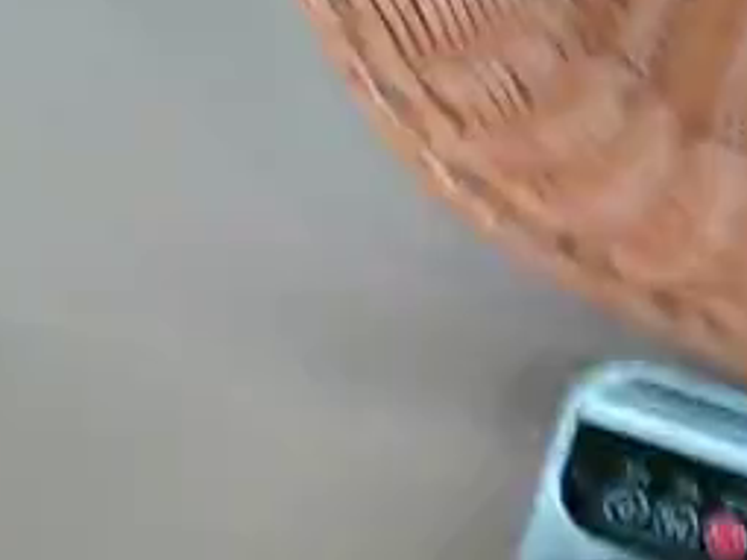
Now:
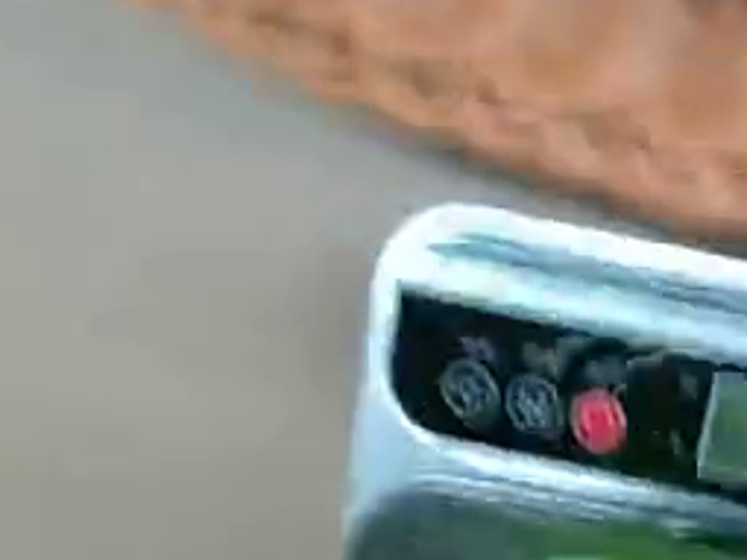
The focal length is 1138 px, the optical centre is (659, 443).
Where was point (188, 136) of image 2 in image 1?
[412, 272]
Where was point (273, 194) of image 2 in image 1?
[475, 326]
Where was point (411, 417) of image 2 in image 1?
[575, 523]
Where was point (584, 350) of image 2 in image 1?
[721, 484]
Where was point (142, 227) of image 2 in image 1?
[361, 339]
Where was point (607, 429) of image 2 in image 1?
[733, 548]
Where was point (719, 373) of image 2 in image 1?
out of view
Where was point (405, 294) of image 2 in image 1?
[582, 425]
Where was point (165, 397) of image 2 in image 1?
[359, 476]
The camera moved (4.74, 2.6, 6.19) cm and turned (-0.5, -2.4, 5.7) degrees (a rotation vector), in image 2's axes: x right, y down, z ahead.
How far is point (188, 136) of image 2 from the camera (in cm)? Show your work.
Match in image 1: (412, 272)
Lens distortion: small
Corrected for the turn = (412, 272) rotated by (0.5, 2.4, -5.7) degrees = (445, 286)
Disparity in x = 445 - 188 = 257 px
Pixels from centre = 445 - 659 = -214 px
Depth = (focal length · move right - pixels from centre · move ahead) / disparity = (1138 · 4.74 - (-214) · 6.19) / 257 = (5394.12 - (-1324.66)) / 257 = 6718.78 / 257 = 26.1 cm
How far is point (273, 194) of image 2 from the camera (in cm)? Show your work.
Match in image 1: (475, 326)
Lens distortion: small
Corrected for the turn = (475, 326) rotated by (0.5, 2.4, -5.7) degrees = (512, 333)
Disparity in x = 512 - 273 = 239 px
Pixels from centre = 512 - 659 = -147 px
Depth = (focal length · move right - pixels from centre · move ahead) / disparity = (1138 · 4.74 - (-147) · 6.19) / 239 = (5394.12 - (-909.93)) / 239 = 6304.05 / 239 = 26.4 cm
